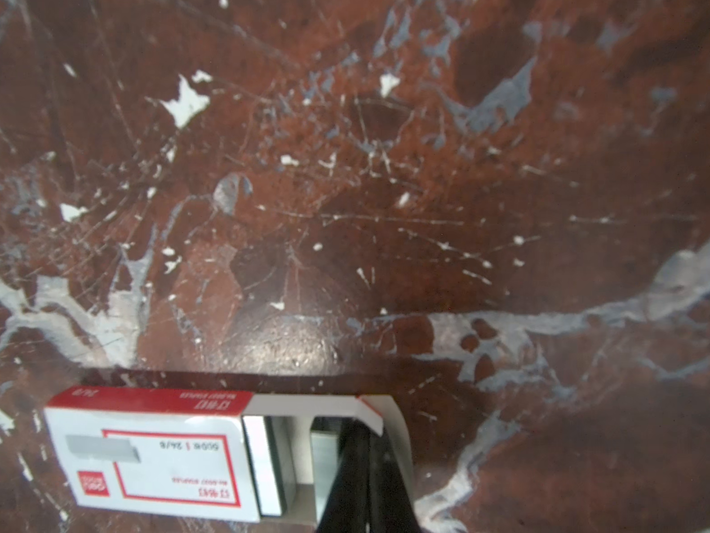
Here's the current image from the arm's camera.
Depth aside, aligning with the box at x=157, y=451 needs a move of 63 millimetres to the left and 3 millimetres down.
